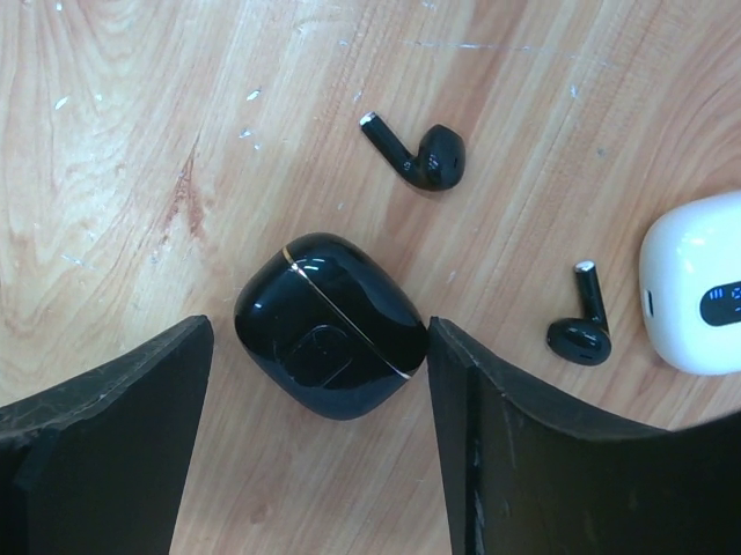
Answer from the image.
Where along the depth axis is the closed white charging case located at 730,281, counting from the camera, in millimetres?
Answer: Close to 134 mm.
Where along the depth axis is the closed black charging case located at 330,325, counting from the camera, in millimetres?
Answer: Close to 134 mm.
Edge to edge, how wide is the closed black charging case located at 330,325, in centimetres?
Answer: About 5 cm across.
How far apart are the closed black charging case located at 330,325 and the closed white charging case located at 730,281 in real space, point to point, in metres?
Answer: About 0.11 m apart.
